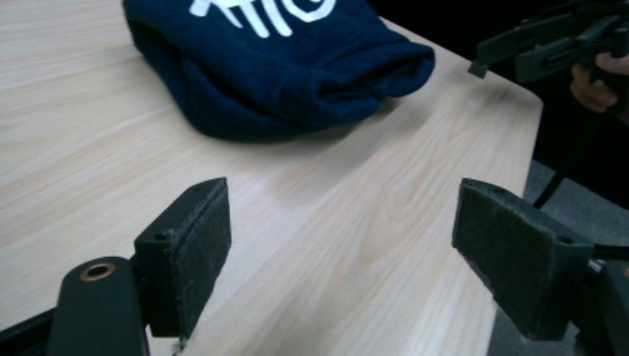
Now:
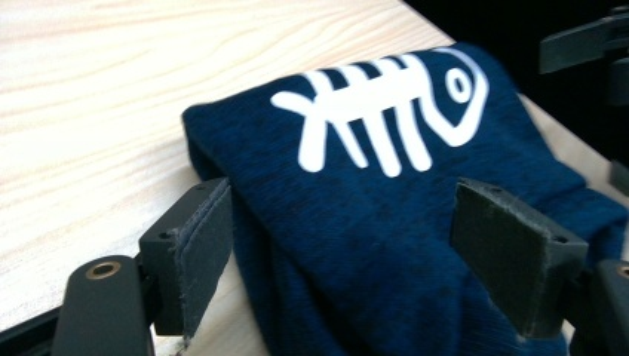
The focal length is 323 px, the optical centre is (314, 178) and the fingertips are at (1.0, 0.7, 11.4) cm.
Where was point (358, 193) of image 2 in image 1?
[240, 41]
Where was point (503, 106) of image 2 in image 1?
[350, 6]
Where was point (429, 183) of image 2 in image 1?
[292, 43]
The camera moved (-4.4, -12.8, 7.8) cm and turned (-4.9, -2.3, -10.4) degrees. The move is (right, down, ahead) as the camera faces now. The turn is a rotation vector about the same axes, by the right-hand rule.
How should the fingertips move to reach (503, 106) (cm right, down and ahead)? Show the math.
In image 1: (350, 6)
Lens distortion: small
Without the rotation = (350, 6) rotated by (4.9, 2.3, 10.4) degrees = (400, -21)
Parallax in y = -21 - 106 = -127 px
Pixels from centre = -21 - 178 = -199 px
Depth = (focal length * move down - pixels from centre * move ahead) / parallax = (323 * (-12.8) - (-199) * 7.8) / (-127) = (-4134.4 - (-1552.2)) / (-127) = -2582.2 / (-127) = 20.3 cm
Right of the camera = (x - centre x) * depth / focal length = (503 - 314) * 20.3 / 323 = 11.9 cm
Down from the camera = (y - centre y) * depth / focal length = (106 - 178) * 20.3 / 323 = -4.5 cm
From the fingertips = (right, down, depth) - fingertips = (11.9, -4.5, 20.3) - (1.0, 0.7, 11.4) = (10.9, -5.2, 8.9) cm
Between the fingers? no
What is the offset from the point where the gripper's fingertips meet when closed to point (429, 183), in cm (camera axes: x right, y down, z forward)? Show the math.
In image 1: (292, 43)
Lens distortion: small
Without the rotation = (292, 43) rotated by (4.9, 2.3, 10.4) degrees = (333, 9)
Parallax in y = 9 - 183 = -174 px
Pixels from centre = 9 - 178 = -169 px
Depth = (focal length * move down - pixels from centre * move ahead) / parallax = (323 * (-12.8) - (-169) * 7.8) / (-174) = (-4134.4 - (-1318.2)) / (-174) = -2816.2 / (-174) = 16.2 cm
Right of the camera = (x - centre x) * depth / focal length = (429 - 314) * 16.2 / 323 = 5.8 cm
Down from the camera = (y - centre y) * depth / focal length = (183 - 178) * 16.2 / 323 = 0.3 cm
From the fingertips = (right, down, depth) - fingertips = (5.8, 0.3, 16.2) - (1.0, 0.7, 11.4) = (4.8, -0.4, 4.8) cm
Between the fingers? no
